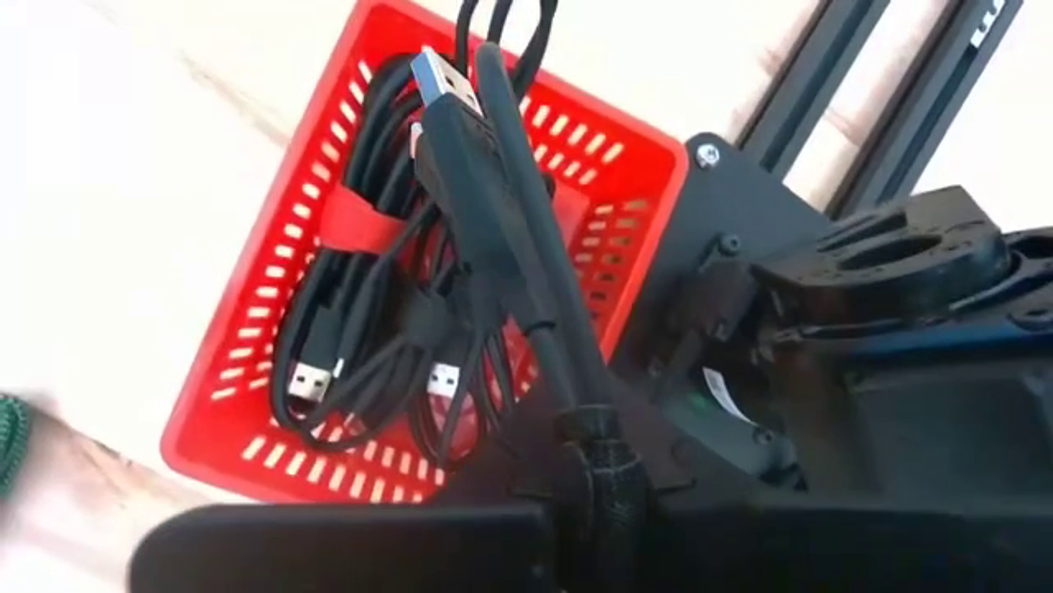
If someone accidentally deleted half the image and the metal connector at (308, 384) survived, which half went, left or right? right
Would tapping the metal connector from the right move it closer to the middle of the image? no
